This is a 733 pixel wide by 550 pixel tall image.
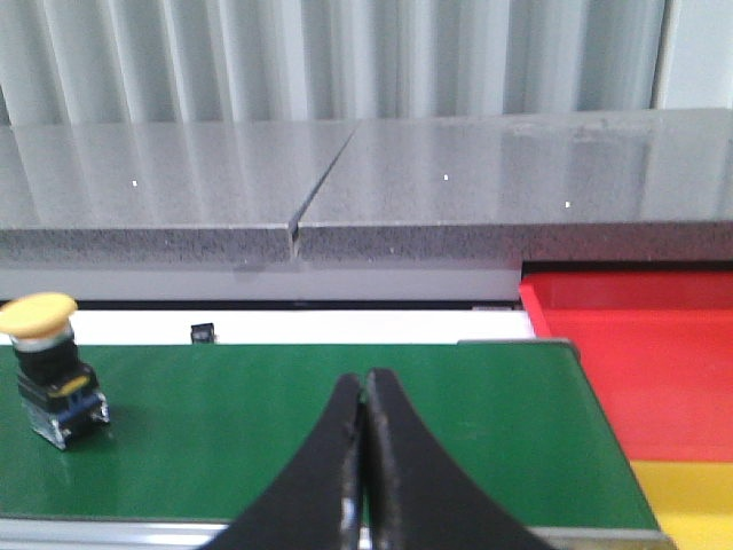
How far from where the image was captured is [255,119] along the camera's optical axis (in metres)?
1.113

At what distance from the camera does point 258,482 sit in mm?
274

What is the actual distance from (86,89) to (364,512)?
122.1cm

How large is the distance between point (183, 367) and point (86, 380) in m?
0.074

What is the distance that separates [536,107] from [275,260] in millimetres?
699

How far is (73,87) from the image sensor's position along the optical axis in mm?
1114

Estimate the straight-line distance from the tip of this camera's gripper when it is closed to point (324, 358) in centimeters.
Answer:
25.7

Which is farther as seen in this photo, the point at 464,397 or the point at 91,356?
the point at 91,356

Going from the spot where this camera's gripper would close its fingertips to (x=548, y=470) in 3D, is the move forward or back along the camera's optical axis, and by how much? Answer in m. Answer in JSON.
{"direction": "forward", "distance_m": 0.155}

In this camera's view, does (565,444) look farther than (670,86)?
No

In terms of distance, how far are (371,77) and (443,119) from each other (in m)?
0.160

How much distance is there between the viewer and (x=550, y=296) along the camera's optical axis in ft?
1.786

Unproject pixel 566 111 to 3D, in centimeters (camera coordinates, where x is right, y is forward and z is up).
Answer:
(36.7, 102.5, 27.1)

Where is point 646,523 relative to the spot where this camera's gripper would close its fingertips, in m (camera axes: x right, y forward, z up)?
(0.118, 0.125, -0.079)

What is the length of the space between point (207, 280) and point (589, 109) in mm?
799

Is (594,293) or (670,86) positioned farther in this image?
(670,86)

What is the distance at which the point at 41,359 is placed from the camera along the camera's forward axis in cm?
28.1

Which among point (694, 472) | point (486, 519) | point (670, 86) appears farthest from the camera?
point (670, 86)

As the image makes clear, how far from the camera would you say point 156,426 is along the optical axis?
0.315 meters

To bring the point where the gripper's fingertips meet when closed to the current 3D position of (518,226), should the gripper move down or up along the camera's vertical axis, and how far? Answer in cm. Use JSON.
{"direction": "up", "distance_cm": 6.4}

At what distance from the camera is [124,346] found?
1.290 feet

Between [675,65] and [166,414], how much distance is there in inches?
39.65

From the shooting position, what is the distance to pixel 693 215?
50.5 centimetres

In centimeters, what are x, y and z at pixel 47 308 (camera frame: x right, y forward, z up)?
(-15.7, 28.2, -2.3)

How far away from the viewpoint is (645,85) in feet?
3.279

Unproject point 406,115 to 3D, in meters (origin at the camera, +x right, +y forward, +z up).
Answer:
(0.082, 1.078, 0.280)

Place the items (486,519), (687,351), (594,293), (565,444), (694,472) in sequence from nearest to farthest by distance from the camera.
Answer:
(486,519) < (565,444) < (694,472) < (687,351) < (594,293)
